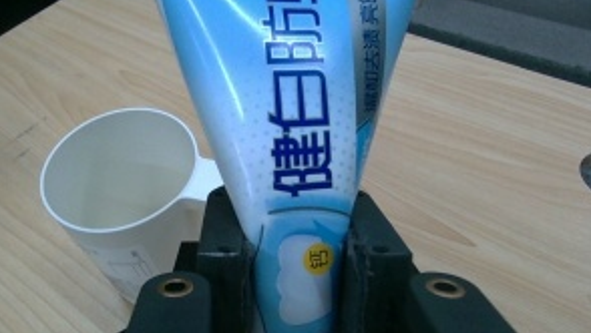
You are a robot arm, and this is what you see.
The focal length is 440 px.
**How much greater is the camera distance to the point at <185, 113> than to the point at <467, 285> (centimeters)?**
approximately 28.7 cm

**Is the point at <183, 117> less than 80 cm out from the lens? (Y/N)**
Y

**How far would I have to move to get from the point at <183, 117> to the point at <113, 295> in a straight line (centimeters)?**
approximately 15.8 cm

